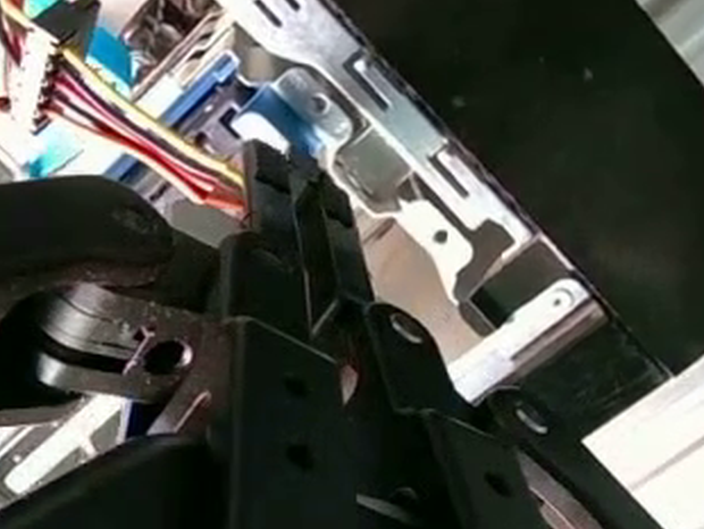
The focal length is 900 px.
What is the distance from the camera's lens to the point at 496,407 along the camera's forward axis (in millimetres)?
123

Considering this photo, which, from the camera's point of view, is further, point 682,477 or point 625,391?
point 682,477

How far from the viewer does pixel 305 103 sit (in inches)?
6.66

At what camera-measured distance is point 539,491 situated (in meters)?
0.12

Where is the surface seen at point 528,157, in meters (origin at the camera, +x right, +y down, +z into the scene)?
(0.030, -0.018, 0.160)

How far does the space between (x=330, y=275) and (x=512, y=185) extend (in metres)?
0.04

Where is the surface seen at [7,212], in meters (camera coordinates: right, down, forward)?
(-0.039, -0.006, 0.097)

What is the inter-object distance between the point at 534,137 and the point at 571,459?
6.0cm

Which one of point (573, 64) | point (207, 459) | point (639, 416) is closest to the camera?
point (207, 459)

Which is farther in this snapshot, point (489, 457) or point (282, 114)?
point (282, 114)

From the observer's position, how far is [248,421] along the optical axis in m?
0.09

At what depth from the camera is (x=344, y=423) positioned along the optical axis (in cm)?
9.3

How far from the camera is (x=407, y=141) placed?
163mm

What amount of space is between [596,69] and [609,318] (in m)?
0.05

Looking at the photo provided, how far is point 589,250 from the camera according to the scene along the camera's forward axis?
0.17m

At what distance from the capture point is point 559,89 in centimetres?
15.6

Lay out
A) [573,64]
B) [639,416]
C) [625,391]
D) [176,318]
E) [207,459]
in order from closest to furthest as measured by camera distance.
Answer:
[207,459] → [176,318] → [573,64] → [625,391] → [639,416]

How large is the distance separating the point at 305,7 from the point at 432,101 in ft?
0.09

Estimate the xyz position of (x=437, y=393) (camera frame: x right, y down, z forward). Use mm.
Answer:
(11, 17, 119)

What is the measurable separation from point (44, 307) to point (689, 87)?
0.368 ft

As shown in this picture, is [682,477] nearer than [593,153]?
No

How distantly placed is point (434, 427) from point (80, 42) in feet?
0.32

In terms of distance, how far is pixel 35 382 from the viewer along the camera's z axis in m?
0.11
